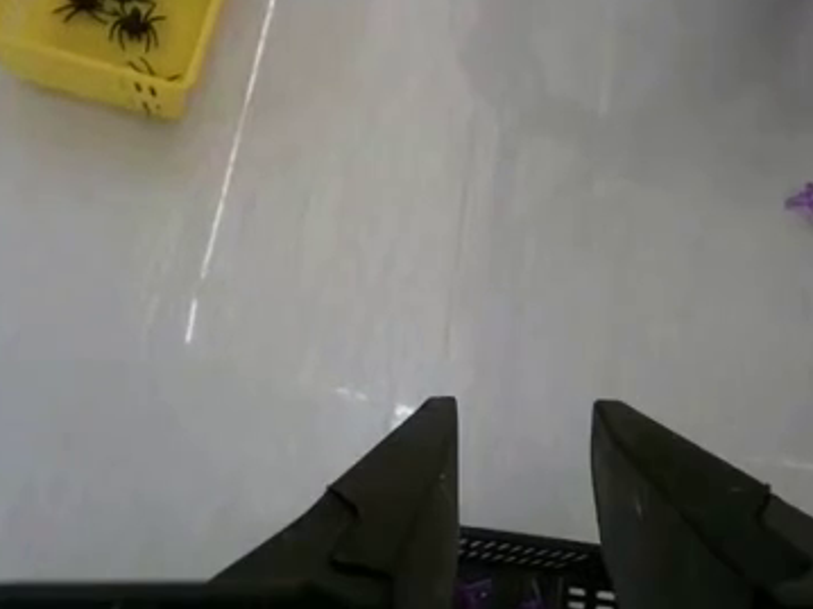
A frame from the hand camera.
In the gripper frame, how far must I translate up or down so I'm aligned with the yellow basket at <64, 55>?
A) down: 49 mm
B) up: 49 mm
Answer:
B)
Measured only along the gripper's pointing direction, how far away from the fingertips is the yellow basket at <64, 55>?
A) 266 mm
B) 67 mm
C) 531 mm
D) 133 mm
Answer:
A)
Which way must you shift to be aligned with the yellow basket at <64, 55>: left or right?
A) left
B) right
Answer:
A)
